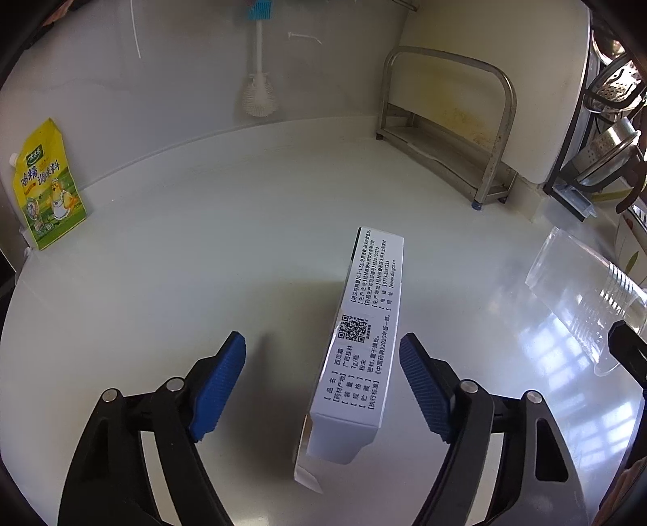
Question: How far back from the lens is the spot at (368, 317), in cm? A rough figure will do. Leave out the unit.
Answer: 10

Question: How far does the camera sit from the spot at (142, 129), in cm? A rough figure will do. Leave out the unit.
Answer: 22

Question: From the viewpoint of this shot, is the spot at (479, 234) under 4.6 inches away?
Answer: No.

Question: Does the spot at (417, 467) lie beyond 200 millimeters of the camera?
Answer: No.

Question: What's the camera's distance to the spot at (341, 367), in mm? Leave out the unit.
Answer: 82

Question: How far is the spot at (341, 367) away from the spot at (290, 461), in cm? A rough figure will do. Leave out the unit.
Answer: 7

